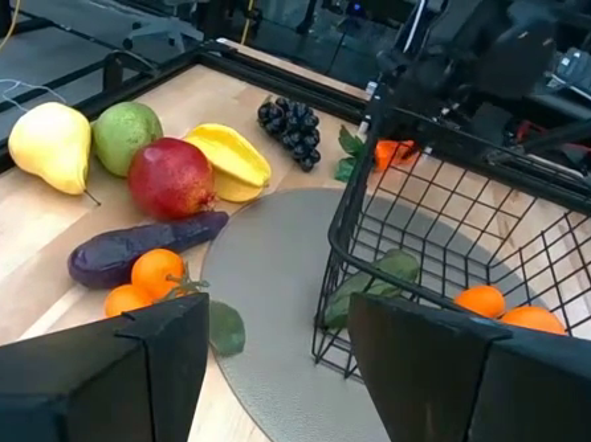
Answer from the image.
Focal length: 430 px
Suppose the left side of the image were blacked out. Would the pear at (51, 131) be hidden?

yes

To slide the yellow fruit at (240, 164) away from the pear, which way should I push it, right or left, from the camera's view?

right

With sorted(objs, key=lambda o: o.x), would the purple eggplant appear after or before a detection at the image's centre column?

before

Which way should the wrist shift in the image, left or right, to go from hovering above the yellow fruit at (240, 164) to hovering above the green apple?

left

